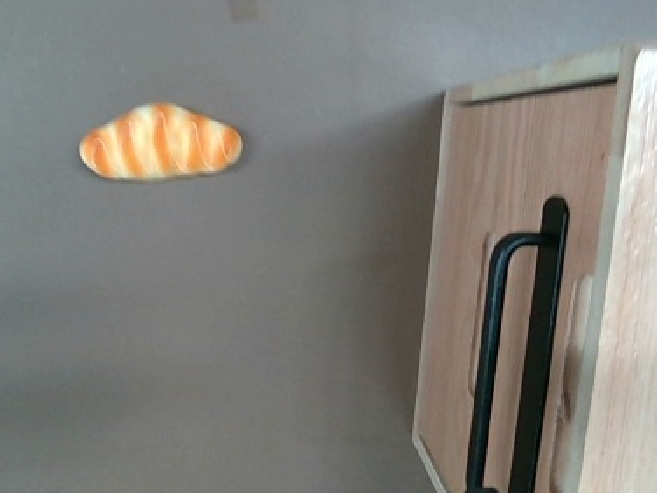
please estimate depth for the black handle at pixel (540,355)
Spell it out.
Fifteen inches.

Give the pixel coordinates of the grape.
Not in frame.

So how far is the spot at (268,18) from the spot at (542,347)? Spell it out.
Fifteen inches.

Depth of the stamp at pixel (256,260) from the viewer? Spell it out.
Not found.

